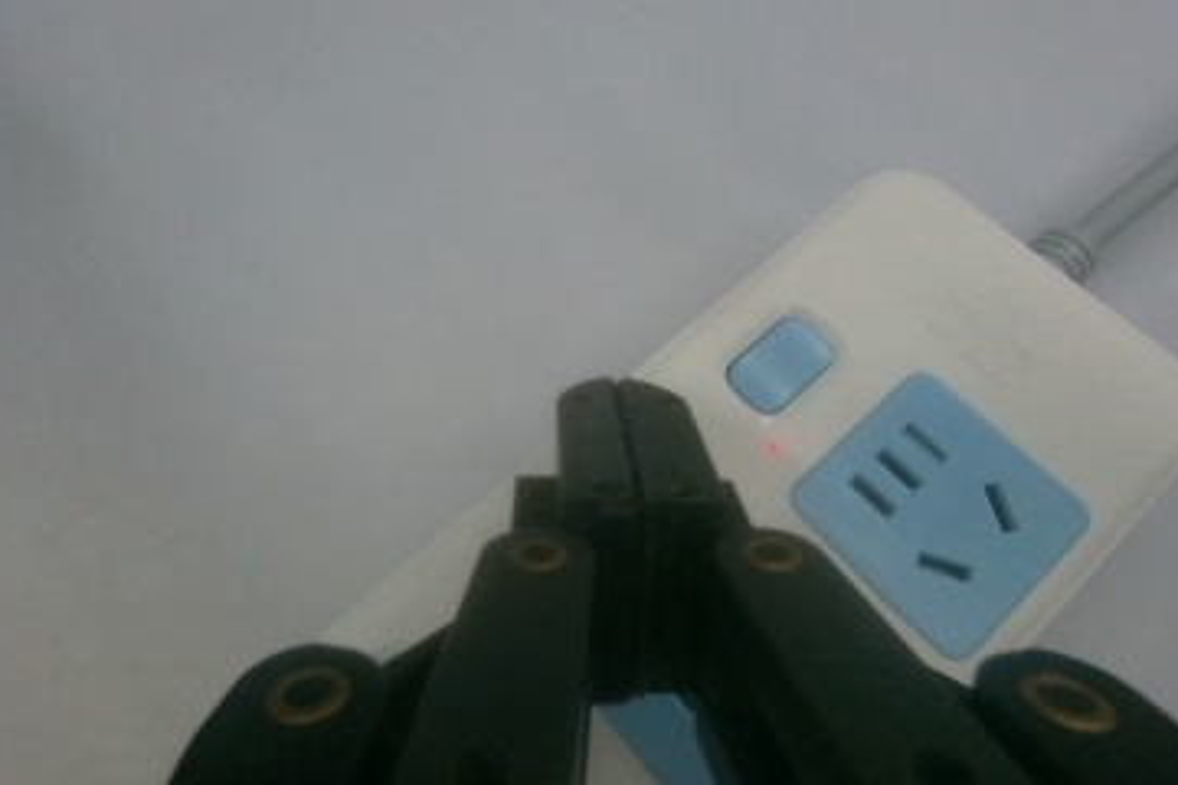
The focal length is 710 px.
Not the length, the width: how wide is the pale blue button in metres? Somewhere near 0.011 m.
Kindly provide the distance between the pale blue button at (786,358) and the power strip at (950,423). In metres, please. Looks like 0.028 m.
